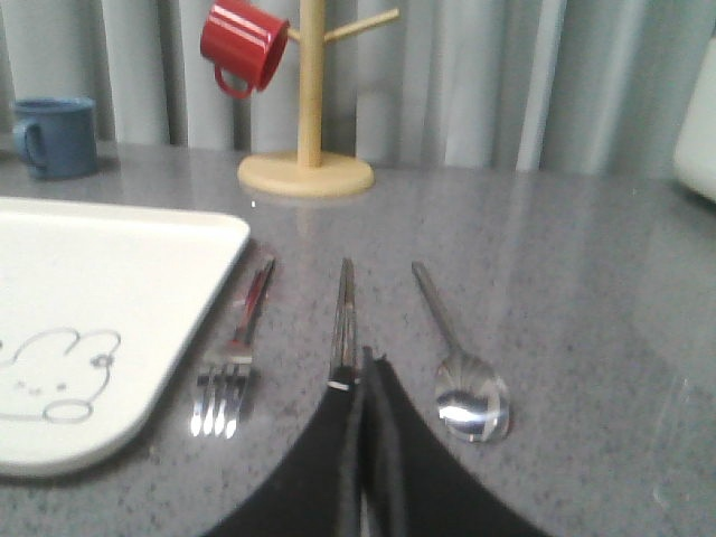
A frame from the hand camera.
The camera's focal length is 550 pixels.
[request] If you swept your gaze across the photo from one side edge to the other, which edge, left or right, should you start from to reach the spoon at column 471, row 392 as early as possible?
[reply] right
[request] If this photo were rotated a full 360 degrees, would the spoon at column 471, row 392 end up to the right or left of the fork at column 222, row 380?
[reply] right
